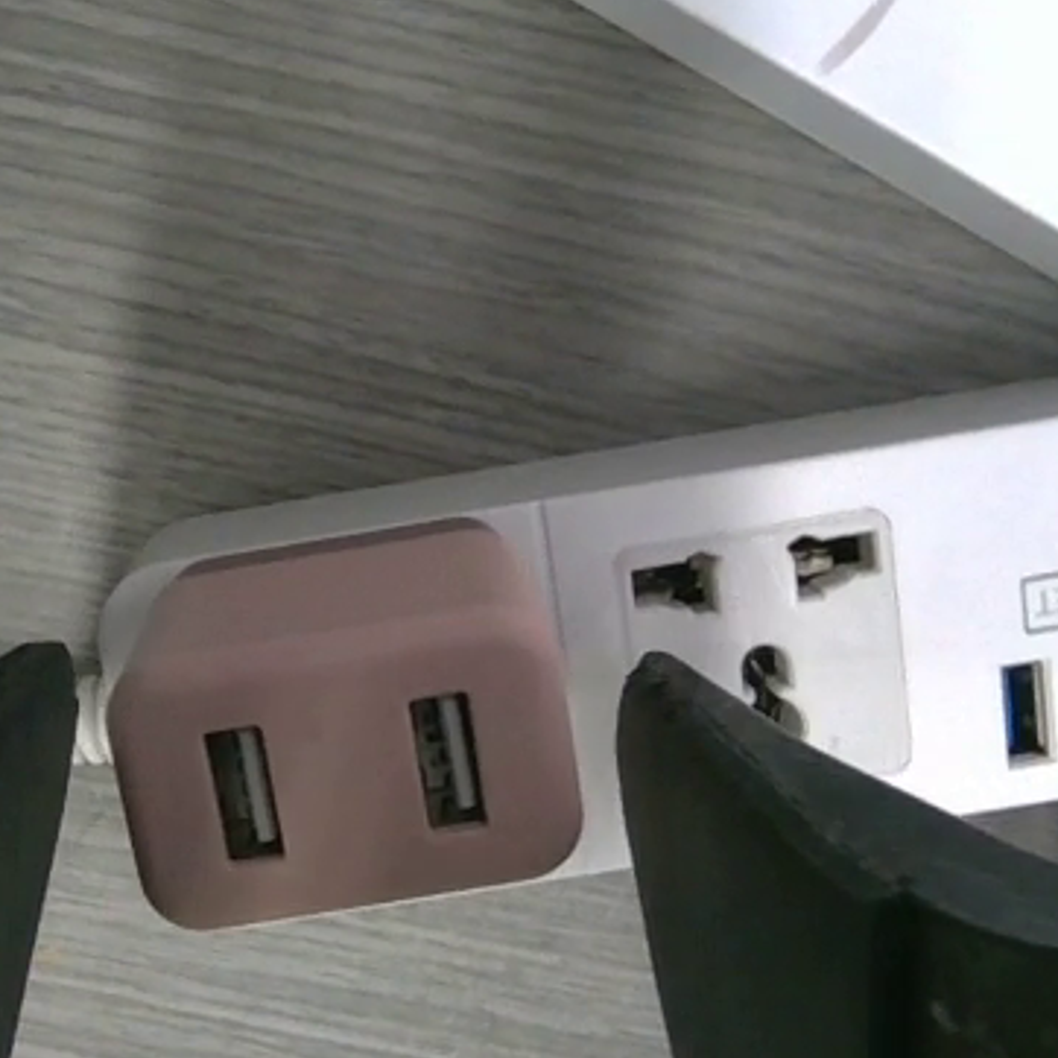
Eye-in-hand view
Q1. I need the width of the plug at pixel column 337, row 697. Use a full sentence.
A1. The plug at pixel column 337, row 697 is approximately 4.1 cm in width.

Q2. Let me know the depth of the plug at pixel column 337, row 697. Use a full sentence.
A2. Seen from the camera, the plug at pixel column 337, row 697 lies at a depth of 11.3 cm.

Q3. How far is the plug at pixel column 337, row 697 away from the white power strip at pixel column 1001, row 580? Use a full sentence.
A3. The vector from the plug at pixel column 337, row 697 to the white power strip at pixel column 1001, row 580 has a length of 9.6 cm.

